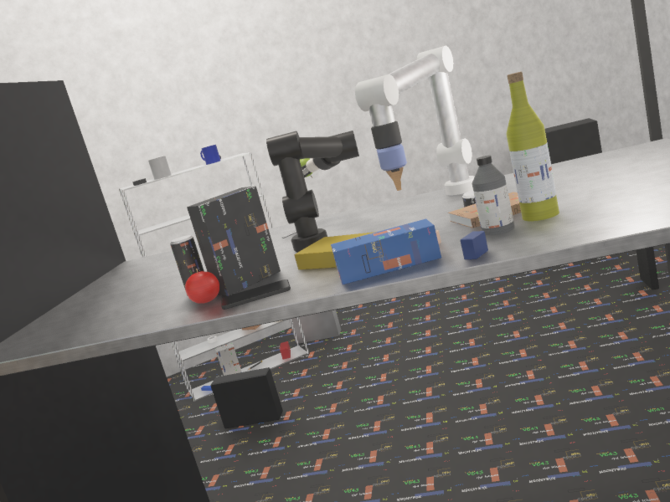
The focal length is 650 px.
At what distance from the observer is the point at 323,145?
1.643 metres

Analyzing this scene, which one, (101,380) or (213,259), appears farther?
(101,380)

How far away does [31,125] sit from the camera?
1811 mm

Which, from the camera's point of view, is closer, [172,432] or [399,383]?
[172,432]

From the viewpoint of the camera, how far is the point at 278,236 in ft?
6.203

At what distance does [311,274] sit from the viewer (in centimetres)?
139.5

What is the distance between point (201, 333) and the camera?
127.5 cm

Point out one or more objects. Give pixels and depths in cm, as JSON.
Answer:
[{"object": "can", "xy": [186, 257], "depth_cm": 143.5}, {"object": "phone", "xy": [255, 294], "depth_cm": 132.9}, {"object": "bottle", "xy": [529, 156], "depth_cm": 131.4}, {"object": "block", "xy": [474, 245], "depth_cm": 119.7}]

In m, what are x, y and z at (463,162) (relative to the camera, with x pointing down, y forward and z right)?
(-0.241, 1.774, 0.351)

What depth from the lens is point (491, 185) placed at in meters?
1.301

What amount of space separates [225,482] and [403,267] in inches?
62.23

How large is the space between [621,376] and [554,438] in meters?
0.465

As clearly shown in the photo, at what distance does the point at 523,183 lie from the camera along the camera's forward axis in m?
1.340

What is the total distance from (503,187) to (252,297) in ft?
1.813

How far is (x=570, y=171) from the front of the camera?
172.8cm

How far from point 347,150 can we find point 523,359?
1559mm

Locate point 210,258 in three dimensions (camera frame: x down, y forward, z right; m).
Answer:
(0.015, 1.399, -0.267)

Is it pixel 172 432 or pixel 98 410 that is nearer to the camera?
pixel 98 410
